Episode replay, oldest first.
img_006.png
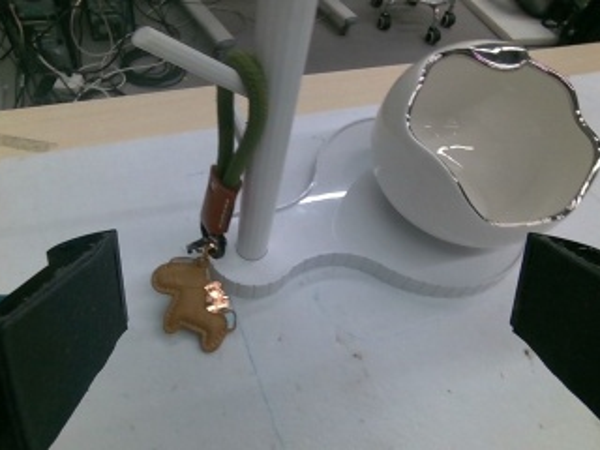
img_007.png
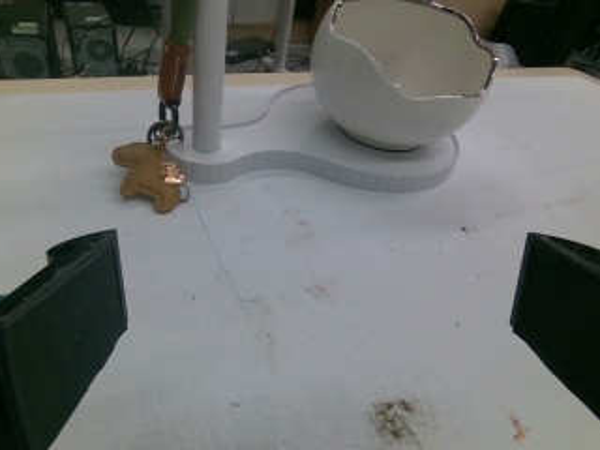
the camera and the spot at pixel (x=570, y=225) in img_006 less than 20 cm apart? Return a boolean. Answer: false
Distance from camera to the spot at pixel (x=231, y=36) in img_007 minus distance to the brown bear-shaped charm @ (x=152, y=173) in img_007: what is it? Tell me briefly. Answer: Close to 212.5 cm.
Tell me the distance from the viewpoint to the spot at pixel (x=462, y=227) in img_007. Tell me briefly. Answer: Around 28.7 cm.
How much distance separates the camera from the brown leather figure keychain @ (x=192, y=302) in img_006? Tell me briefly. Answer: Somewhere near 23.3 cm.
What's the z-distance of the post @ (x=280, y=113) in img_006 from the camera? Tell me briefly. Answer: 16.6 cm, roughly.
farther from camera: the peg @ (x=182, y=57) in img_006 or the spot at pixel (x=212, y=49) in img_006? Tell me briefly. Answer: The spot at pixel (x=212, y=49) in img_006 lies farther out.
